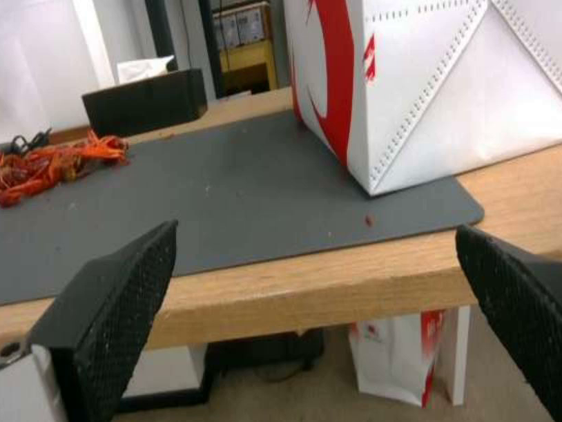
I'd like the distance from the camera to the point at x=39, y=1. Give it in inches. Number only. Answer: 31.1
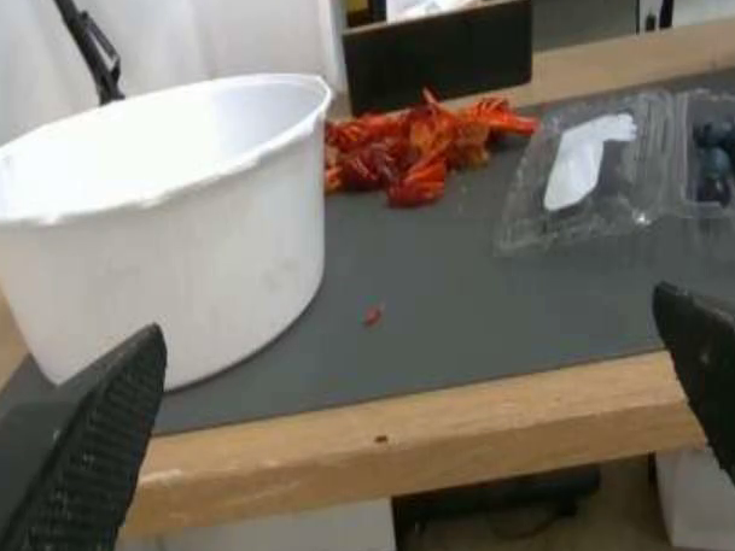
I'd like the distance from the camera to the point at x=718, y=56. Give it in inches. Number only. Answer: 27.1
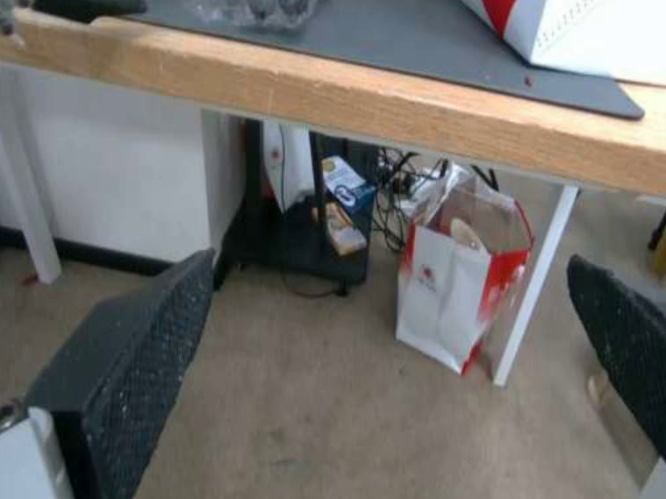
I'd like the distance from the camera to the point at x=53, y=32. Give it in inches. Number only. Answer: 10.2
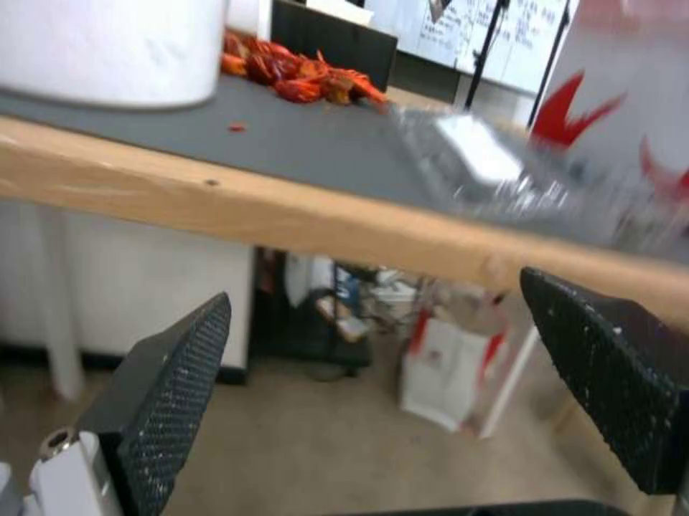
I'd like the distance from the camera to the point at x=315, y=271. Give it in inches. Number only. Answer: 48.5
